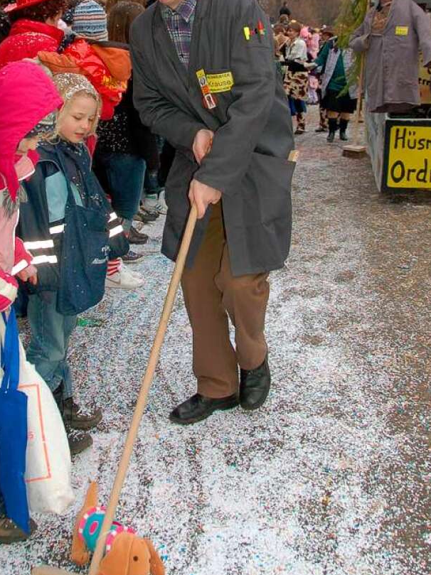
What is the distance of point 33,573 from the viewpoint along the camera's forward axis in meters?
2.07

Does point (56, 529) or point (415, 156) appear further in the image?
point (415, 156)

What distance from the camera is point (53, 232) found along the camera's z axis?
104 inches

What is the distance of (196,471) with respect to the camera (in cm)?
274

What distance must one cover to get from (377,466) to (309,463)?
0.86ft

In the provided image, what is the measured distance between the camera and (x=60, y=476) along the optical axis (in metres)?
2.31

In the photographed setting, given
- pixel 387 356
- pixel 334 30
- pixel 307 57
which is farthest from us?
pixel 307 57

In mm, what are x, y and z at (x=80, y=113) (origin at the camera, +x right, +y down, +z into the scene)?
(-512, -659, 2683)

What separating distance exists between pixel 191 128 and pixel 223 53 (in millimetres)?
311

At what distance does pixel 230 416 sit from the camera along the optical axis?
10.4 feet

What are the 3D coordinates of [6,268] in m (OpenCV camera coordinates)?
(-0.67, -0.06, 2.31)

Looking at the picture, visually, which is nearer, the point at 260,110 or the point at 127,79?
the point at 260,110

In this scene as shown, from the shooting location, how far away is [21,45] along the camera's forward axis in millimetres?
3388

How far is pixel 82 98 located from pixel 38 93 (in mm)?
581

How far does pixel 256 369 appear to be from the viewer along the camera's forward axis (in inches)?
125

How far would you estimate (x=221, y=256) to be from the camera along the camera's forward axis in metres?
3.07

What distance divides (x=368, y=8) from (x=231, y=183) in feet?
20.6

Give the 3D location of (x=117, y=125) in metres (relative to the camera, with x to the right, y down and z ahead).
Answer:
(-0.62, -1.03, 4.53)

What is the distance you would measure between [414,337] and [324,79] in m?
7.51

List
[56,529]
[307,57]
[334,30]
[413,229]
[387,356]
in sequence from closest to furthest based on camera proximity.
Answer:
[56,529] < [387,356] < [413,229] < [334,30] < [307,57]

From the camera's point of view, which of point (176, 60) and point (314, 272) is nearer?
point (176, 60)

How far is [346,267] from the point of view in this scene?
17.0 ft

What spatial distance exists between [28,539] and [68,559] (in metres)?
0.18
